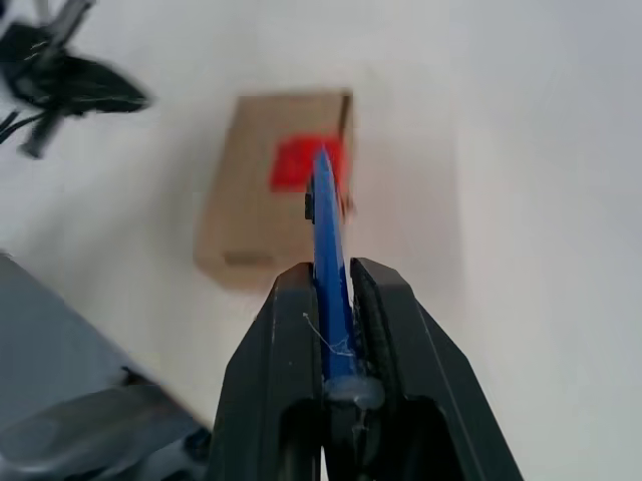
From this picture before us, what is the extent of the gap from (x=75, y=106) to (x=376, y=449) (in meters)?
0.318

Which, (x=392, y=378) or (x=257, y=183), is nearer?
(x=392, y=378)

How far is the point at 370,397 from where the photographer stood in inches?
2.35

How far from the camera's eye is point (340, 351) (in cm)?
6.7

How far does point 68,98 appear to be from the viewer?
0.278 metres

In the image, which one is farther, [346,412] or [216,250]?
[216,250]

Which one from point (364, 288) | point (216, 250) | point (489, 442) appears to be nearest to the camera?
point (489, 442)

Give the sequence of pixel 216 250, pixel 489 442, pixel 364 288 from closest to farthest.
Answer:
pixel 489 442
pixel 364 288
pixel 216 250

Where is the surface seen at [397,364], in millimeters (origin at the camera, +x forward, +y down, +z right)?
(61, 20, 13)

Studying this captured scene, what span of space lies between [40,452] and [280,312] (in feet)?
1.393

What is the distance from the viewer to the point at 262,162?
283 millimetres

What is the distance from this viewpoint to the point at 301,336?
6.5 cm

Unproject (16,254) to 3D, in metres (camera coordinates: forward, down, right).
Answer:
(0.389, 0.016, -0.295)

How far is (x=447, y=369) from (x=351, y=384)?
0.015m

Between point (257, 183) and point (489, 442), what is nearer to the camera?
point (489, 442)

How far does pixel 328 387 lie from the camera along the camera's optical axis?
2.43 inches

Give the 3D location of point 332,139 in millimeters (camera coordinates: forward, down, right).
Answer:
(276, -69, 14)

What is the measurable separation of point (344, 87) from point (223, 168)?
0.532ft

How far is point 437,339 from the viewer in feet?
0.217

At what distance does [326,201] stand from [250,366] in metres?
0.057

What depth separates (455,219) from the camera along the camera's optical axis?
0.296 meters

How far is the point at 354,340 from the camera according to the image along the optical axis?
0.070 m

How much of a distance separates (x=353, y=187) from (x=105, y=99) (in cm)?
19.8
